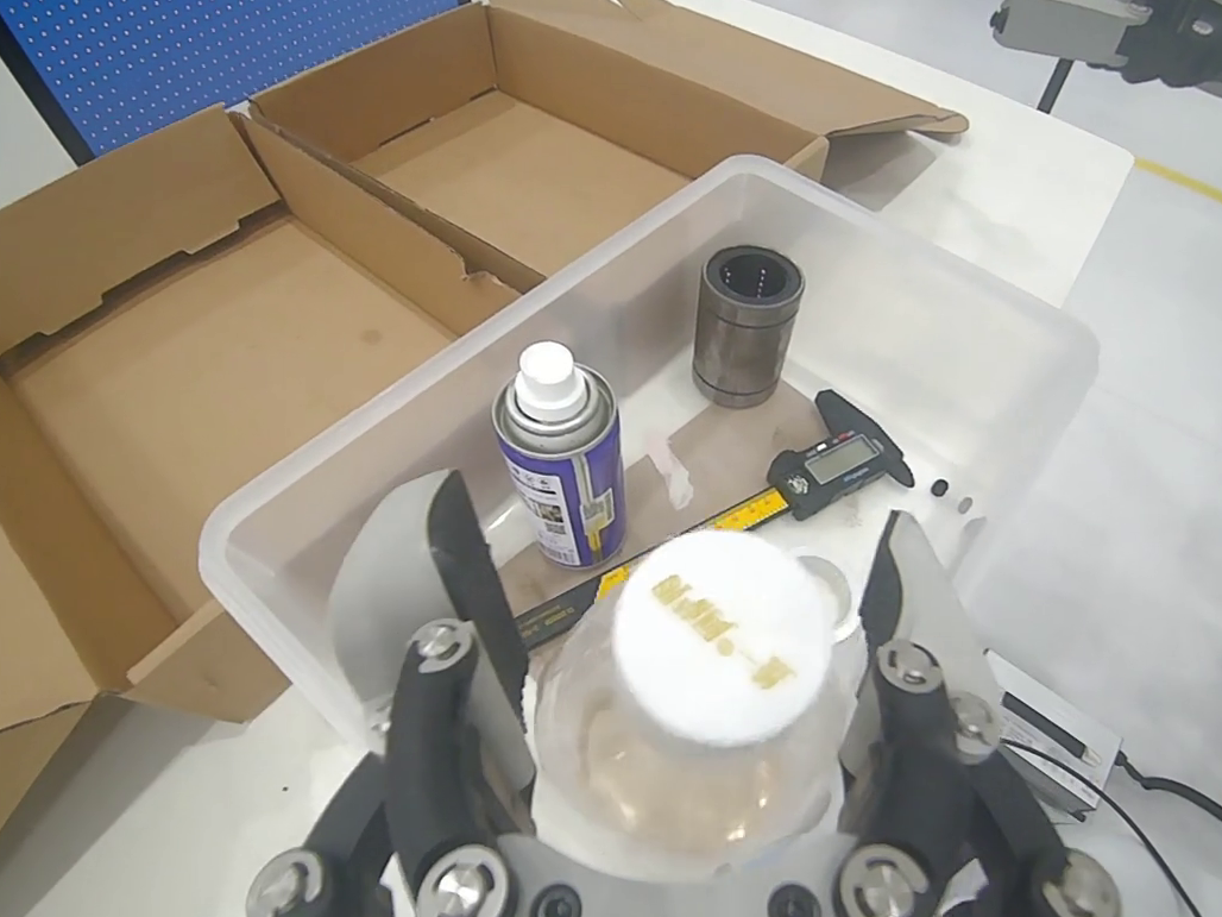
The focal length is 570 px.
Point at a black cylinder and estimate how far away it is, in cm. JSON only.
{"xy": [757, 313], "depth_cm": 26.9}
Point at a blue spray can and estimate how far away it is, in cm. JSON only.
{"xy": [556, 418], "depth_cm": 18.9}
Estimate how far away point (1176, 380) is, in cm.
137.2
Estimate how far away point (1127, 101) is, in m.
2.172
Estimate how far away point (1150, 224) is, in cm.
172.7
